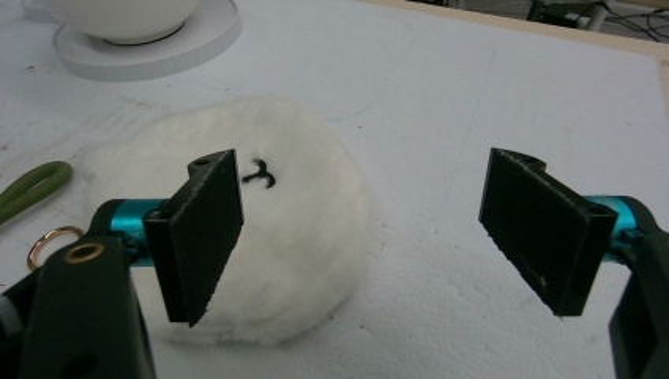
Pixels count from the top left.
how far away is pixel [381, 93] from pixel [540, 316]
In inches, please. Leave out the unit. 7.0
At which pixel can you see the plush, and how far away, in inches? [292, 220], 7.3 inches
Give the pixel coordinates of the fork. Not found.
